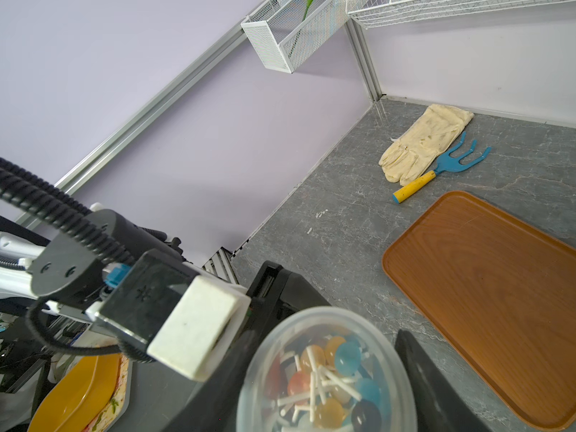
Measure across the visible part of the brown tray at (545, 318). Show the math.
Real size ≈ 22.1 cm
Opposite edges: (461, 355), (564, 244)
Size in the image = √((564 − 461)² + (355 − 244)²) = 151 px
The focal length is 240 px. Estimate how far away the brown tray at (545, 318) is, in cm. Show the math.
Distance from the camera = focal length × real size ÷ size in the image = 240 × 22.1 ÷ 151 = 35.1 cm
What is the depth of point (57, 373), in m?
0.830
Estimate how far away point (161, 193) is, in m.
0.617
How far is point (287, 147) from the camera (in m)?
0.757
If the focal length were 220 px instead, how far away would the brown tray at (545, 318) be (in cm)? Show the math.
Distance from the camera = focal length × real size ÷ size in the image = 220 × 22.1 ÷ 151 = 32.2 cm
